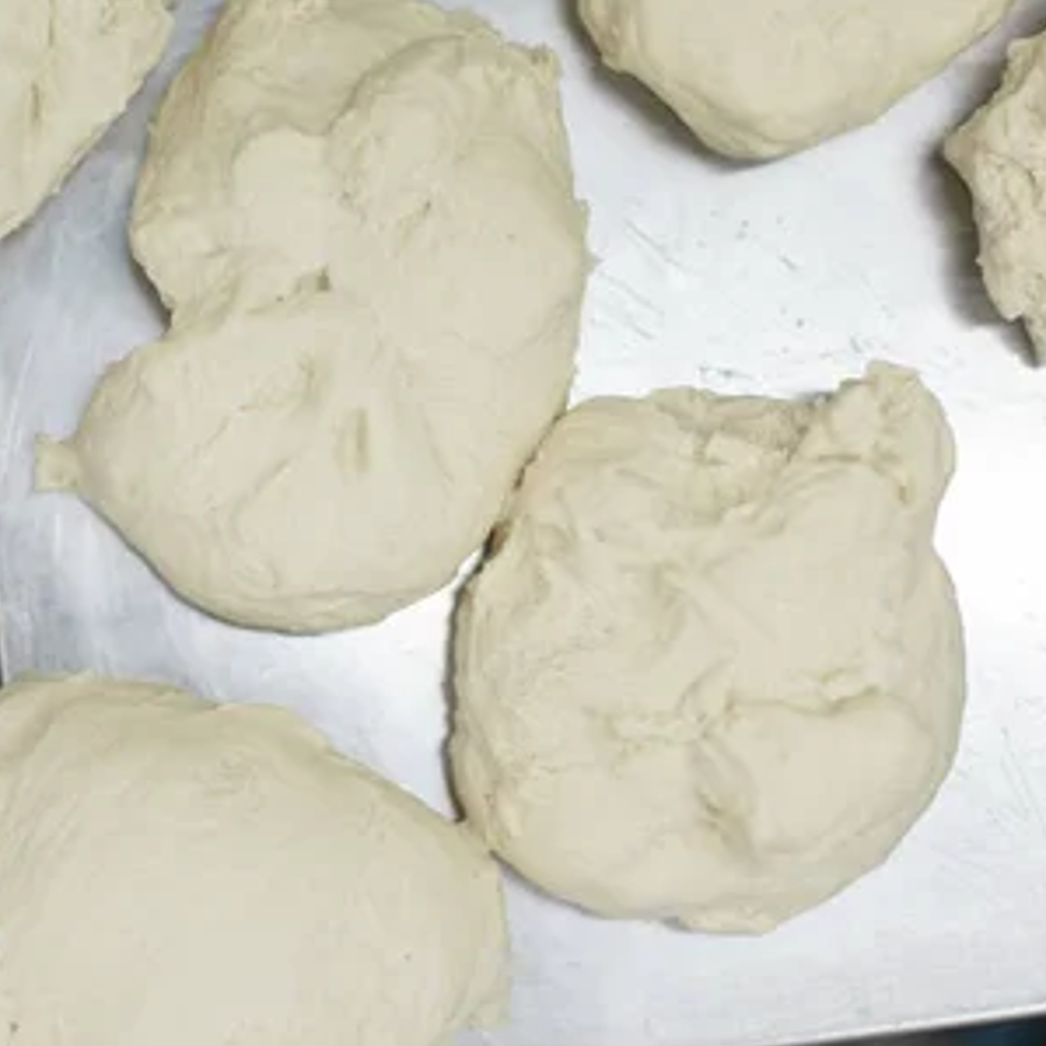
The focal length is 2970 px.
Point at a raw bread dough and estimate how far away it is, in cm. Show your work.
Location: (341, 302)
Edge pixels: (257, 624), (418, 1)
Size in the image = √((418 − 257)² + (624 − 1)²) = 643 px
True size ≈ 19.5 cm
Distance from the camera = focal length × true size / size in the image = 2970 × 19.5 / 643 = 90.1 cm
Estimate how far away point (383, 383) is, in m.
0.894
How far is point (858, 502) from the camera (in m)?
0.897
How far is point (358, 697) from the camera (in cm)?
98.8
